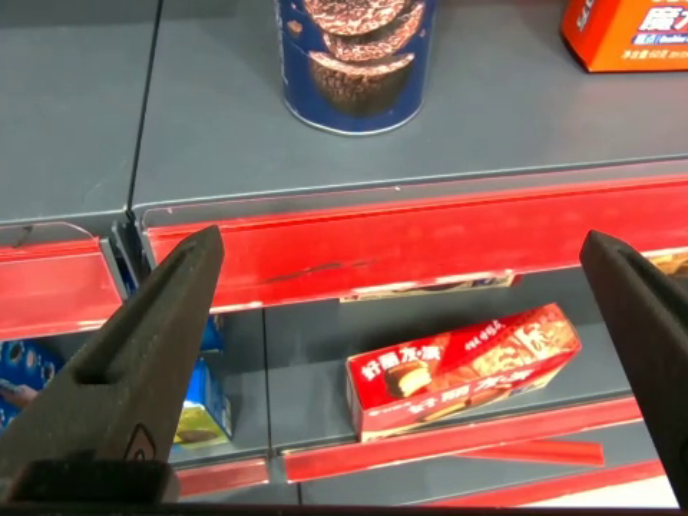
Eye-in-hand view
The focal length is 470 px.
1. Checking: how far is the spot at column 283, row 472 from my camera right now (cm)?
approximately 52.2 centimeters
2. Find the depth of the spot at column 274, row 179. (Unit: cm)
approximately 19.7 centimeters
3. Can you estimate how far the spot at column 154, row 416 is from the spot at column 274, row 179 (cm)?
approximately 12.9 centimeters
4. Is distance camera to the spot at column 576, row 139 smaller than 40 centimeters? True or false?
true
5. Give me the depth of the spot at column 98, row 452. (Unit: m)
approximately 0.065 meters
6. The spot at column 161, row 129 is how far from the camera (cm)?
approximately 21.1 centimeters
